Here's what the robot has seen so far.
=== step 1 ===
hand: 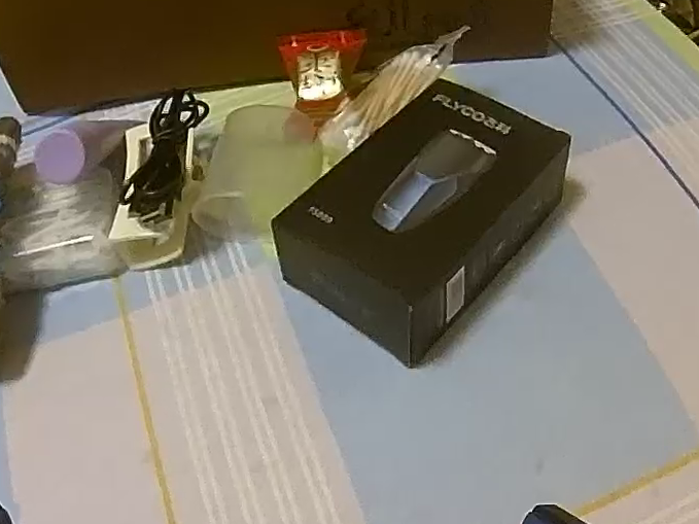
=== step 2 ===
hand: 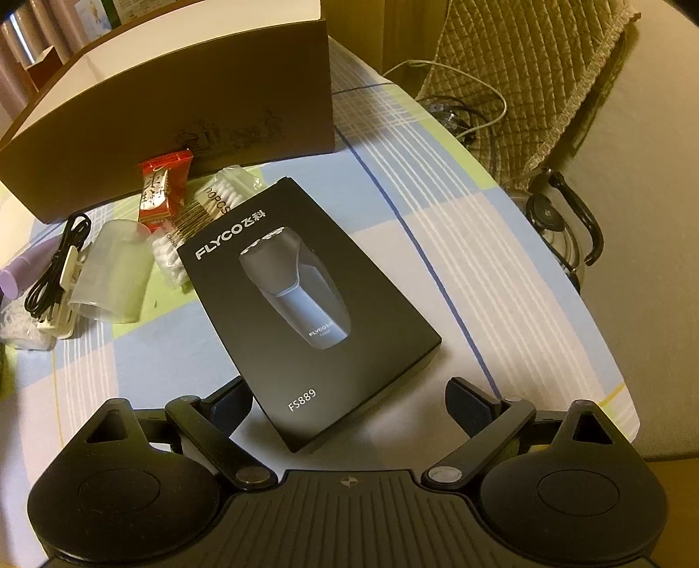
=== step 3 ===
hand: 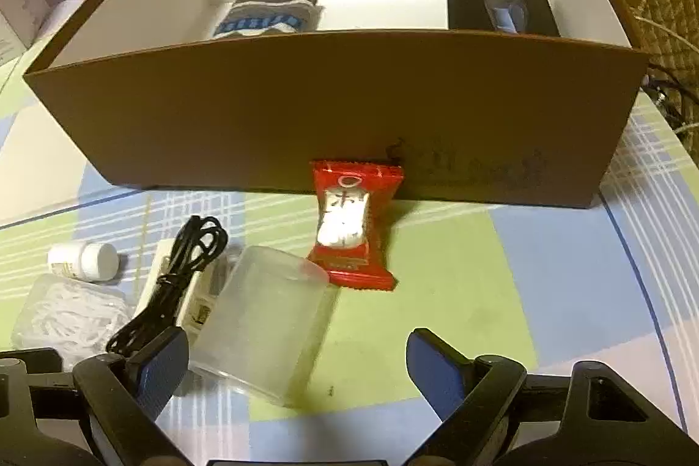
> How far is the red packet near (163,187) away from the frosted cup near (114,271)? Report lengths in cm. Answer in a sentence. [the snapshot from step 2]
The distance separating the red packet near (163,187) and the frosted cup near (114,271) is roughly 7.2 cm.
